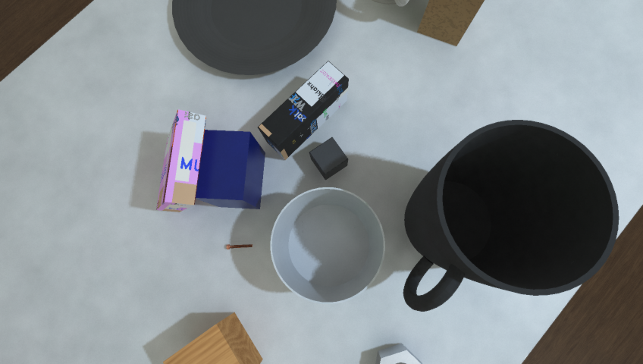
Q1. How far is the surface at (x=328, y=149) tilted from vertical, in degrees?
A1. 90

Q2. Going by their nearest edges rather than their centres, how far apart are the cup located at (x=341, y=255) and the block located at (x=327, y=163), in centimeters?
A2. 2.0

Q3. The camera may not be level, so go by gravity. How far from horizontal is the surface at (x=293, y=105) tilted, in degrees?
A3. 0

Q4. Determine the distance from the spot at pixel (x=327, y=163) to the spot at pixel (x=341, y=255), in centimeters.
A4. 8.6

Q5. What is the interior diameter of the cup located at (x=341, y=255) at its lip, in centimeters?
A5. 8.4

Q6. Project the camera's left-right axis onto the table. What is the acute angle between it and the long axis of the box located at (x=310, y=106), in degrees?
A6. 45

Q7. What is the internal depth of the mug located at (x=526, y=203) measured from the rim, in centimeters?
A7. 12.5

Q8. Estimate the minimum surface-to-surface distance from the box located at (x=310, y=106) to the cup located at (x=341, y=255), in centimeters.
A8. 4.9

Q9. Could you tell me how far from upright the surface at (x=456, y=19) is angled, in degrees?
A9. 0

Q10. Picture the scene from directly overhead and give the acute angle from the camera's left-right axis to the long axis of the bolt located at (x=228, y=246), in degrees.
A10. 3

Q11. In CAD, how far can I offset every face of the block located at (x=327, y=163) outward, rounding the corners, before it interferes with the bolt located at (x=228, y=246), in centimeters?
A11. 9.2

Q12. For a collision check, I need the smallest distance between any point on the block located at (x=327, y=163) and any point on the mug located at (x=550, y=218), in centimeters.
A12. 6.4

